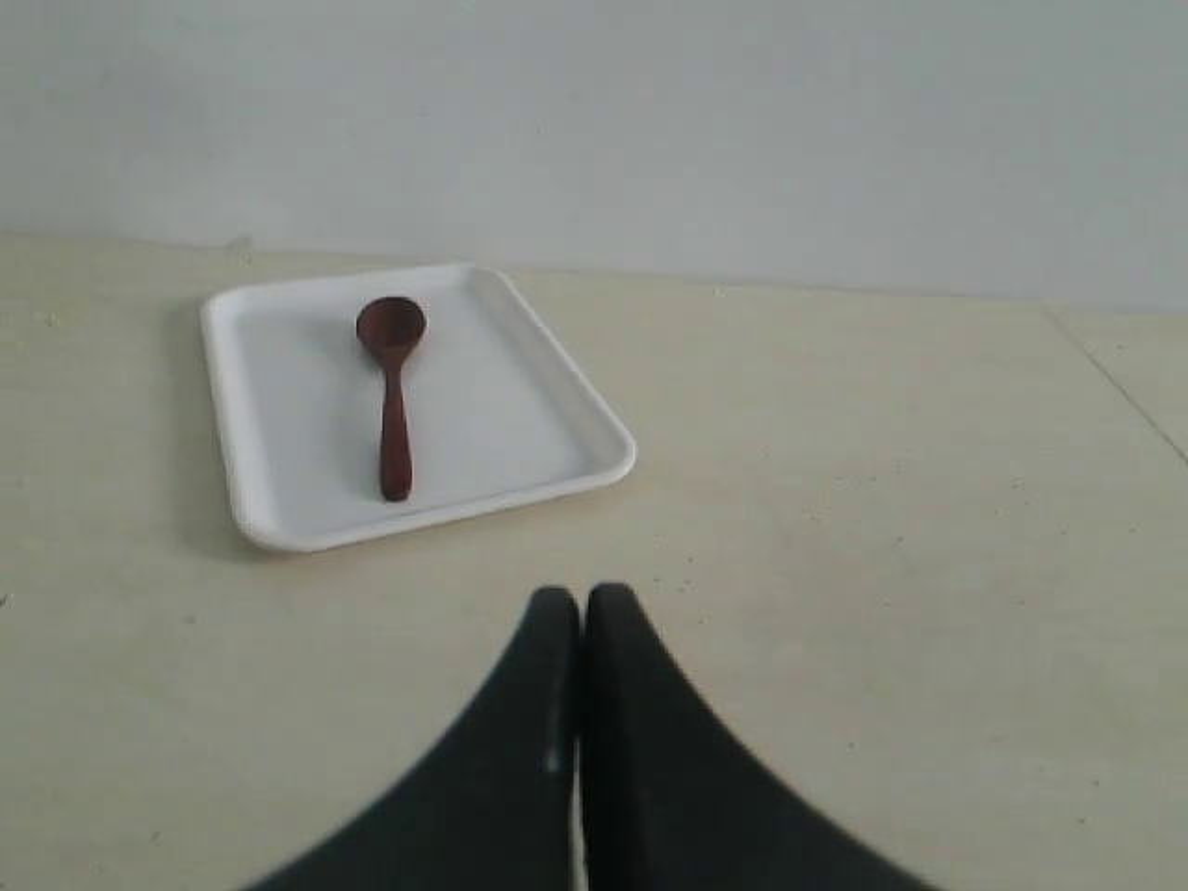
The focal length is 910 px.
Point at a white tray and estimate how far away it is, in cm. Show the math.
Location: (509, 426)
Endpoints: (220, 429), (577, 367)
Apparent size = √((577 - 220)² + (429 - 367)²) = 362 px
Physical size ≈ 19.9 cm
Depth = focal length × physical size / apparent size = 910 × 19.9 / 362 = 50.0 cm
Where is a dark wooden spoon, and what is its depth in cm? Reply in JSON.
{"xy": [390, 325], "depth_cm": 56.4}
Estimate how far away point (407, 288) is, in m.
0.63
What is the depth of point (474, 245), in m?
0.67
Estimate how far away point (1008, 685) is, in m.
0.38
